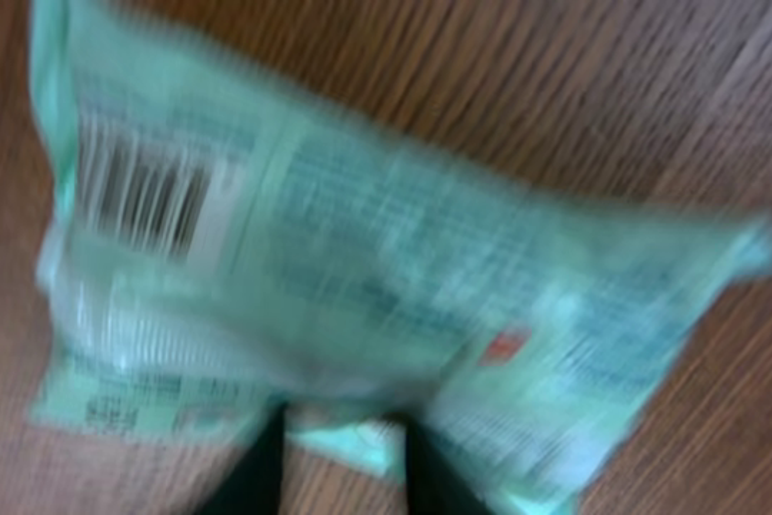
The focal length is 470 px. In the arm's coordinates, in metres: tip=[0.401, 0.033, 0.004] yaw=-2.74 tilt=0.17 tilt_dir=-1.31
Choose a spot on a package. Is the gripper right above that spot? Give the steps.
Package: pixel (289, 258)
Spot straight below the gripper: (342, 386)
Gap right in the picture ≈ -0.011 m
Gap up in the picture ≈ 0.032 m
Picture right, in the arm's axes = (cos(yaw), sin(yaw)) = (cos(-2.74), sin(-2.74)) = (-0.920, -0.391)
Picture up, in the arm's axes = (-sin(yaw), cos(yaw)) = (0.391, -0.920)
Move = gap right × picture right + gap up × picture up = -0.011 × (-0.920, -0.391) + 0.032 × (0.391, -0.920) = (0.023, -0.025) m
Target = tip + move = (0.401, 0.033) + (0.023, -0.025) = (0.424, 0.008) m
Distance to move = √(0.023² + (-0.025)²) = 0.034 m
Lined up (within 0.02 m)? 0.034 ≥ 0.02, so no
